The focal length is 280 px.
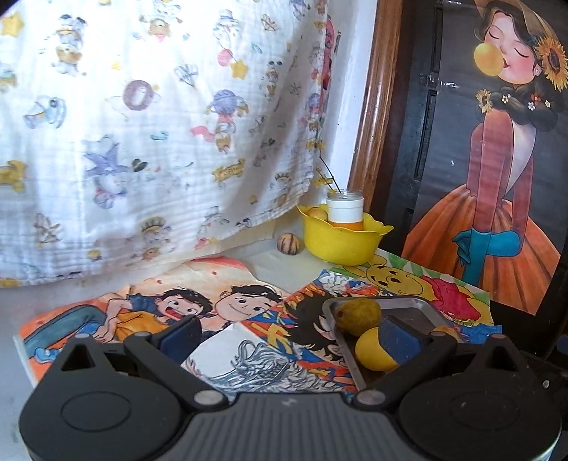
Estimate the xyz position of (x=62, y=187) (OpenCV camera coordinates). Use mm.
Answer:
(-212, -45, 200)

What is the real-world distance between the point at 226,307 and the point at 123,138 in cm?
26.1

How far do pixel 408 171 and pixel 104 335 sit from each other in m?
0.920

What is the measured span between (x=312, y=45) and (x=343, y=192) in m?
0.340

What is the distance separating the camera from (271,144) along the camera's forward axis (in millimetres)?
508

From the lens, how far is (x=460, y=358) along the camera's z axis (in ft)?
0.243

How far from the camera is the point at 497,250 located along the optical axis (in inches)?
28.37

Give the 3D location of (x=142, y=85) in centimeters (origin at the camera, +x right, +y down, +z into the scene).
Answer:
(-14.9, -15.6, 23.5)

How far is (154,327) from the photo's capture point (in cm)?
29.2

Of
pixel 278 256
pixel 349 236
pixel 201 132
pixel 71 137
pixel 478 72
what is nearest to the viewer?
pixel 71 137

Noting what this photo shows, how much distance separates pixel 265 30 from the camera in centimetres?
34.1

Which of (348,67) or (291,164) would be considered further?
(348,67)

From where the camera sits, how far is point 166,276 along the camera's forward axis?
0.394m

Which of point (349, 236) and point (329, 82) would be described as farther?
point (329, 82)

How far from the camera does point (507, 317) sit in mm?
720

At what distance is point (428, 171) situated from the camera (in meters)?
0.812

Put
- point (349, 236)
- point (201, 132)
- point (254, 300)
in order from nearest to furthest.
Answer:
point (201, 132) → point (254, 300) → point (349, 236)

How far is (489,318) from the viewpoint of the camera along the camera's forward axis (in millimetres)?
451

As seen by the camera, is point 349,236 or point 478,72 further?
point 478,72

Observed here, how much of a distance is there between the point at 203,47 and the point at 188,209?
8.35 inches

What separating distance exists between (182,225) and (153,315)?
0.405 feet

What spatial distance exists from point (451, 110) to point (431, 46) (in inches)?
10.31

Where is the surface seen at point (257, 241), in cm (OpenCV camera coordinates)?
(-5.7, 2.2, 58.3)
